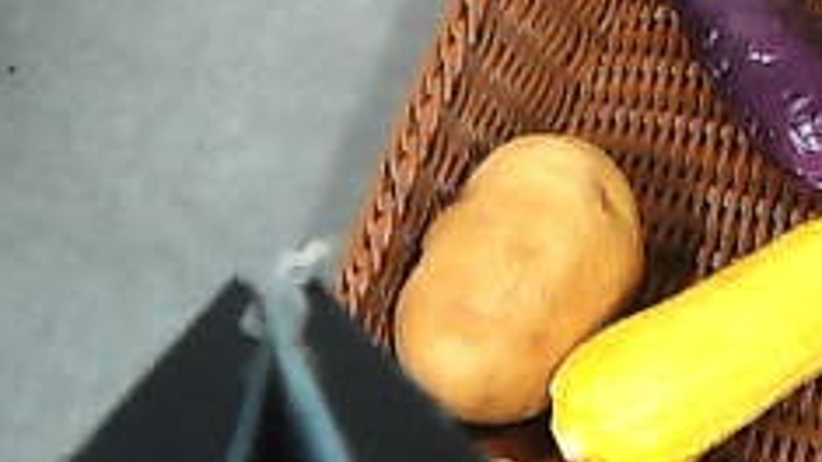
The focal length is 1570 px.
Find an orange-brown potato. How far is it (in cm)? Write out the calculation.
Position in the image: (533, 257)
Edges: (440, 213), (588, 330)
Apparent span = sqrt((588 - 440)^2 + (330 - 213)^2) = 189 px
Actual span ≈ 5.4 cm
Distance from the camera = focal length * actual span / apparent span = 1570 * 5.4 / 189 = 44.9 cm
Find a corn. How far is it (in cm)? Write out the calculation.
Position in the image: (659, 386)
Edges: (716, 275), (792, 388)
Apparent span = sqrt((792 - 716)^2 + (388 - 275)^2) = 136 px
Actual span ≈ 3.6 cm
Distance from the camera = focal length * actual span / apparent span = 1570 * 3.6 / 136 = 41.6 cm
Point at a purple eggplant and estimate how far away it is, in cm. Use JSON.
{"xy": [813, 117], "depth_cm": 46.3}
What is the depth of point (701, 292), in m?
0.443
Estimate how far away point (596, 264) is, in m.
0.453
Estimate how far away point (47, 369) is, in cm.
55.9
